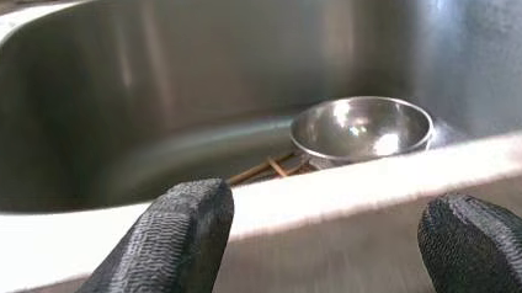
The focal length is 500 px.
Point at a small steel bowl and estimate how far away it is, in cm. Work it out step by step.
Location: (345, 131)
Edge pixels: (293, 140), (429, 116)
Span in the image = sqrt((429 - 293)**2 + (140 - 116)**2) = 138 px
Physical span ~ 14.5 cm
Distance = focal length * physical span / span in the image = 500 * 14.5 / 138 = 52.5 cm
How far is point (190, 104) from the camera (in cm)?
59.7
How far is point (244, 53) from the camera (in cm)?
59.8
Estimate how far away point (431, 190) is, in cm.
14.9
